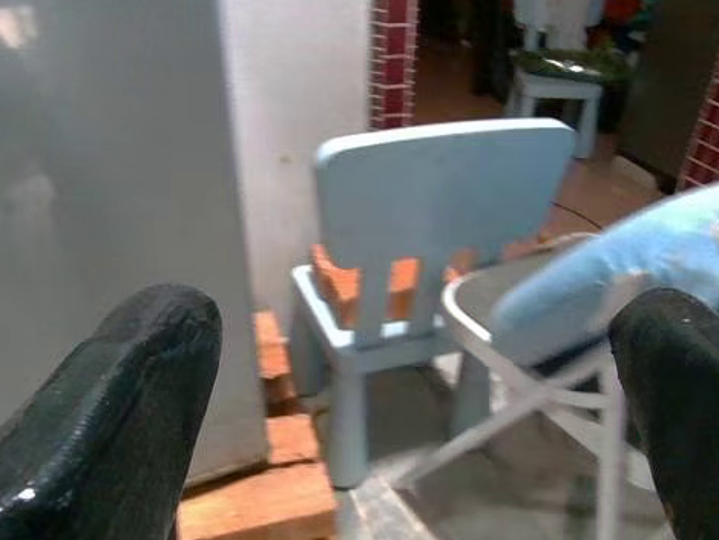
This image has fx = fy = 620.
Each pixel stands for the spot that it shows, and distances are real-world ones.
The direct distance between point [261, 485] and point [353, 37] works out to 695 mm.
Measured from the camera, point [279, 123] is 1022 mm away.
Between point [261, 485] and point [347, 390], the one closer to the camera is point [261, 485].
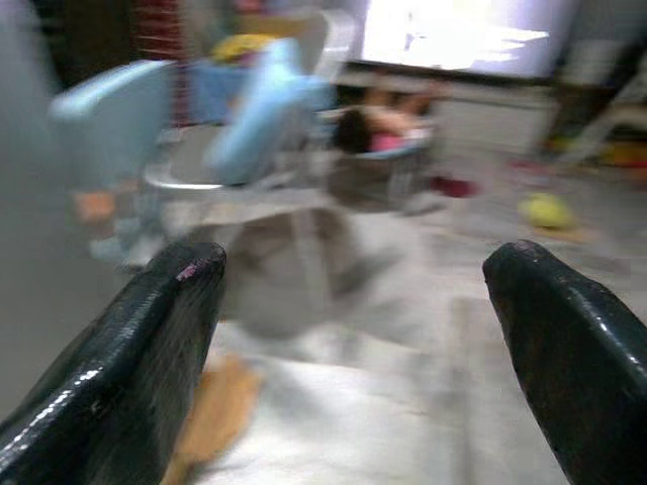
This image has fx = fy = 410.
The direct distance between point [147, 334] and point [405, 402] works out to 979 mm.
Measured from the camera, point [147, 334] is 62 mm away.
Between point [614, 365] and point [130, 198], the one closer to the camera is point [614, 365].
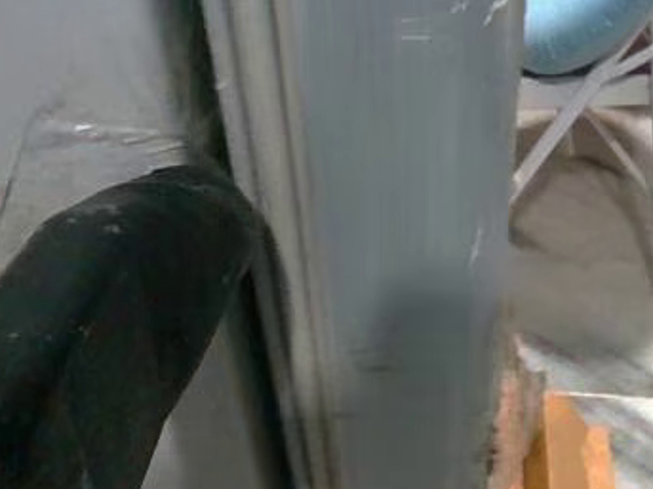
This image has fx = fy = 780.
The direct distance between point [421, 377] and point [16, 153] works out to 73 mm.
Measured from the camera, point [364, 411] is 138 mm away.
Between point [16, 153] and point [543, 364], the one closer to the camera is point [16, 153].
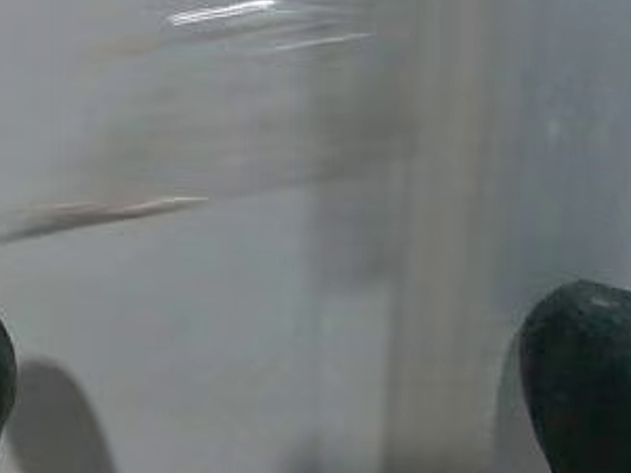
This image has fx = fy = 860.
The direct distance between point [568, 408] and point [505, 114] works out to 35 mm.
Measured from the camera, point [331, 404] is 143 mm away.
